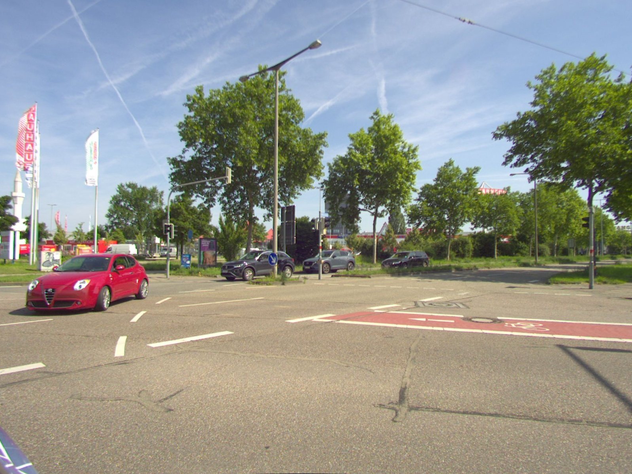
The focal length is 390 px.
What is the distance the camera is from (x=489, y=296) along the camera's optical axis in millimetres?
13832

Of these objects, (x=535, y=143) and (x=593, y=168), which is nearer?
(x=593, y=168)

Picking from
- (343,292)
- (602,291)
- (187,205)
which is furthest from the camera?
(187,205)

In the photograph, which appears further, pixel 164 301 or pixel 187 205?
pixel 187 205

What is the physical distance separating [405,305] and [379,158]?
2868 cm

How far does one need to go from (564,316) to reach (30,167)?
33402mm

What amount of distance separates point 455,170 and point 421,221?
7281 mm

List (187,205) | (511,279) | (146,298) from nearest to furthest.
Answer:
(146,298) → (511,279) → (187,205)

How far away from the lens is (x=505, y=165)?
26.7 m

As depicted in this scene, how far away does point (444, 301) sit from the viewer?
12.4 metres

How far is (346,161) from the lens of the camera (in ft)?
120

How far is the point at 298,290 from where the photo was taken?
15.4 m

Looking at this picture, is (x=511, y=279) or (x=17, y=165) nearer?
(x=511, y=279)

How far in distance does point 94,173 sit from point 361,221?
84.7 ft

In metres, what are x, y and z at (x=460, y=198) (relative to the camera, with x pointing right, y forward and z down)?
(16.52, 45.70, -4.35)

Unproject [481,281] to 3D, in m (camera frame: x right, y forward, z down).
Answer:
(8.54, 20.64, 2.24)

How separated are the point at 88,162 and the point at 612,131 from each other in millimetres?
37103

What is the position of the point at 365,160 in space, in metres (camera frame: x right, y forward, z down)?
(4.44, 35.41, -6.63)

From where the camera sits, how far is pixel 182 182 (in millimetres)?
25950

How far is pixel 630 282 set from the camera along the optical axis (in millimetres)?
19395

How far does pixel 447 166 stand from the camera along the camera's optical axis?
48.2 m

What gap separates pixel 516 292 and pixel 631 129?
494 inches

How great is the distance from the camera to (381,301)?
12.4 m
